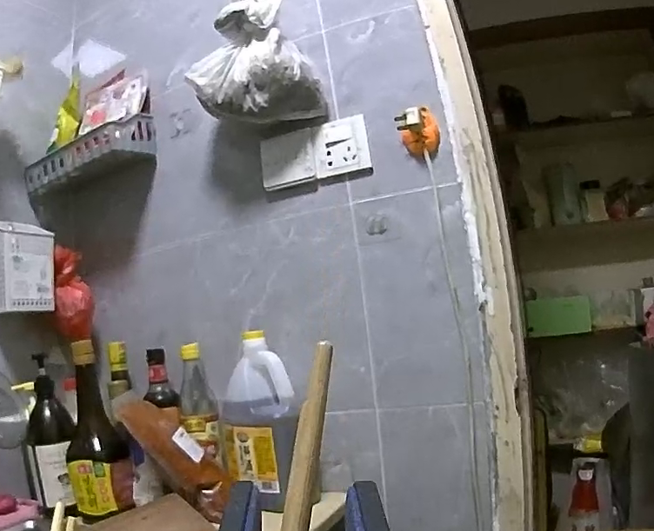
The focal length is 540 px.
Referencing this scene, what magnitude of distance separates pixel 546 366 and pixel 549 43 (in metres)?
1.273

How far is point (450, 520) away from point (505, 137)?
1547 millimetres

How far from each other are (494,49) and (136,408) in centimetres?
194.7

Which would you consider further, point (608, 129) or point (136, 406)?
point (608, 129)

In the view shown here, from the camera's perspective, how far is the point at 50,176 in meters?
0.875

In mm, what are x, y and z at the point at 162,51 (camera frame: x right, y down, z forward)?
(-304, -421, 937)

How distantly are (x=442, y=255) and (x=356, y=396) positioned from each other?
23.2cm

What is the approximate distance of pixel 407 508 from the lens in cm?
69.9

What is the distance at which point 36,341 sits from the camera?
0.857 meters

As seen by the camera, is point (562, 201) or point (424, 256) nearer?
point (424, 256)

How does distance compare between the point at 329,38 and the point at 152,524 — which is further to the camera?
the point at 329,38

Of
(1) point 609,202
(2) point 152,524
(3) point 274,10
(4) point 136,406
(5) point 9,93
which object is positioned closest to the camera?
(2) point 152,524

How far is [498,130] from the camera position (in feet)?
6.272

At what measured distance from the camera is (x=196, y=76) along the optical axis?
77.0 cm

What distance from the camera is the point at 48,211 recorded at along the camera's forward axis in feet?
3.086

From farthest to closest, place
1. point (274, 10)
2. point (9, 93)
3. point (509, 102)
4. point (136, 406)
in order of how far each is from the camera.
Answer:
point (509, 102)
point (9, 93)
point (274, 10)
point (136, 406)

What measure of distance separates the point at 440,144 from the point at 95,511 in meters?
0.710

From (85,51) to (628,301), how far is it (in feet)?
5.990

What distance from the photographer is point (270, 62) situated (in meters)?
0.737

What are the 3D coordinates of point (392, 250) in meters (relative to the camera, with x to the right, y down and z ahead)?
(0.091, -0.022, 0.743)

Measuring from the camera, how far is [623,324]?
65.20 inches

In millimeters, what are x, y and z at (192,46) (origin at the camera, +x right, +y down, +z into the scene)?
(-237, -412, 908)

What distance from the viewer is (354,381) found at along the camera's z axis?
74.6 cm
